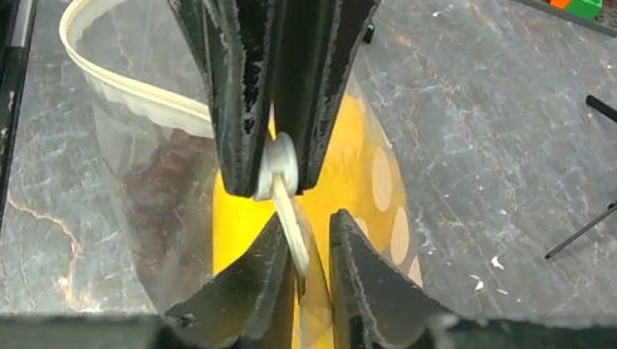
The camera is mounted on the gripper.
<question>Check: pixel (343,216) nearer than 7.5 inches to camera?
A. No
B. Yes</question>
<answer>B.</answer>
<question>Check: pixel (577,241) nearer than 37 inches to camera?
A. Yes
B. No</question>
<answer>A.</answer>
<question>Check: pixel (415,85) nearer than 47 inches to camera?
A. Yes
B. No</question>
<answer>A.</answer>
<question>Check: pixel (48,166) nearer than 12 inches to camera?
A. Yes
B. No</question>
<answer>B.</answer>
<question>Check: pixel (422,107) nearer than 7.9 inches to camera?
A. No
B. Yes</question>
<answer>A.</answer>
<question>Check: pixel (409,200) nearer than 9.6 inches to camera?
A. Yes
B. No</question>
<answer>B.</answer>
